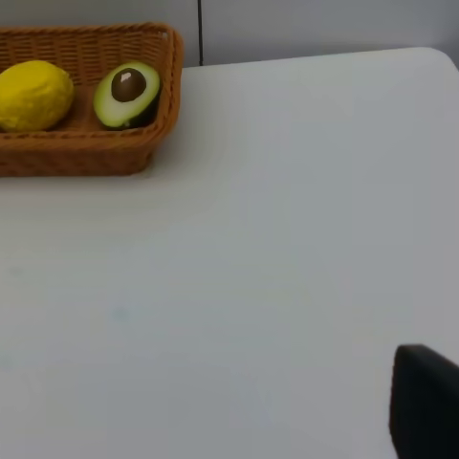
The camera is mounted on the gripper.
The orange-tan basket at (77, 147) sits 37.8 cm from the gripper's fingertips.
